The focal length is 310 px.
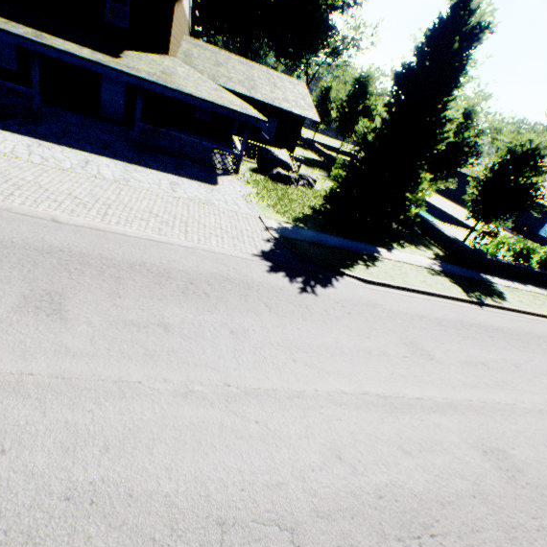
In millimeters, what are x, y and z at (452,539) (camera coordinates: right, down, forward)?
(2350, 3508, 4006)

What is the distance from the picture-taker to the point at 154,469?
3.55 meters

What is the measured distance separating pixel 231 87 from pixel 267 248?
54.7 ft

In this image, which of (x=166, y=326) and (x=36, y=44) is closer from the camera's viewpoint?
(x=166, y=326)

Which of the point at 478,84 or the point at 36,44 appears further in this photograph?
the point at 478,84

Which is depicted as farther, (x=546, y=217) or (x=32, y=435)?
(x=546, y=217)

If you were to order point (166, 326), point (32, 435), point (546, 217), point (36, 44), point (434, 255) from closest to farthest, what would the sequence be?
point (32, 435)
point (166, 326)
point (36, 44)
point (434, 255)
point (546, 217)

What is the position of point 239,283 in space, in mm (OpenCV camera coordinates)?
(-843, 258, 7504)

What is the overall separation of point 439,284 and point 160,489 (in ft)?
38.0

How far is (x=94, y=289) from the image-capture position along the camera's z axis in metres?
5.72

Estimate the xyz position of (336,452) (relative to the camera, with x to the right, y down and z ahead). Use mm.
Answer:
(927, 2661, 4513)

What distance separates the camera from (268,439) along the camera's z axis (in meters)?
4.33

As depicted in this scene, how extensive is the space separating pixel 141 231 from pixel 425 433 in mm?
7779

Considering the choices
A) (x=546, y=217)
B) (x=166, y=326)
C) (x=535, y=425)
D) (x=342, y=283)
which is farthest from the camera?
(x=546, y=217)

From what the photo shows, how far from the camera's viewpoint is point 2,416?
3.49 metres

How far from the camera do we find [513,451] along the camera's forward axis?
5744 millimetres

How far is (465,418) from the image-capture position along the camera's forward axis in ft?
19.9

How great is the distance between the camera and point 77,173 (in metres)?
9.95

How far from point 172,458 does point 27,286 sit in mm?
3976

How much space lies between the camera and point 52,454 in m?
3.34

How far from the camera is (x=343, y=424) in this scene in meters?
4.97

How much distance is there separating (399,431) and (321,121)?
41118 mm

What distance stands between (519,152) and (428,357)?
1318cm
